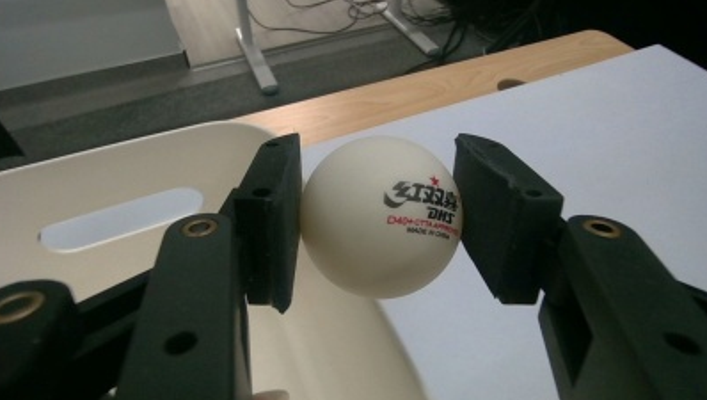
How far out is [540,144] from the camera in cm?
41.7

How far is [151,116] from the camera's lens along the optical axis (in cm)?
145.0

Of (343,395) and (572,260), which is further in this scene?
(343,395)

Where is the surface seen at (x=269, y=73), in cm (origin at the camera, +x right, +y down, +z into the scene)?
(-35.1, -52.5, 160.2)

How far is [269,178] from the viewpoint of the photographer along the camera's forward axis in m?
0.09

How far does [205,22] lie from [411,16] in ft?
3.51

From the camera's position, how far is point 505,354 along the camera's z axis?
0.27 meters

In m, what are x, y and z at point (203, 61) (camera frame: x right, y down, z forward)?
(-0.667, -0.616, 1.706)

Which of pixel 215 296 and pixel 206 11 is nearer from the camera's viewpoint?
pixel 215 296

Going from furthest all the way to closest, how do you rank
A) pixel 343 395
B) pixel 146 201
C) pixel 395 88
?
pixel 395 88, pixel 146 201, pixel 343 395

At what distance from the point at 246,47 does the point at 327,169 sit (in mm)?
1797

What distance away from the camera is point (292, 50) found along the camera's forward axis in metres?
1.80

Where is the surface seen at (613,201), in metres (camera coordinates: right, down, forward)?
(0.251, 0.002, 0.368)

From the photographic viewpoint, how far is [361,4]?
83.82 inches

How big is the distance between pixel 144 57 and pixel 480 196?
1.88 meters

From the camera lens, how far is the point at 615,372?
0.183 feet

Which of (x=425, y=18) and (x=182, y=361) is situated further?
(x=425, y=18)

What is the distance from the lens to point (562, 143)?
0.42m

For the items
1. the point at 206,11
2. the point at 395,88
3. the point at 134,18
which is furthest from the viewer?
the point at 206,11

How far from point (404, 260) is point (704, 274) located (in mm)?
362

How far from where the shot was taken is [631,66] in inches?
20.85

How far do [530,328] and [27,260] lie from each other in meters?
0.32

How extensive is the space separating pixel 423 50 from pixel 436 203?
6.185ft
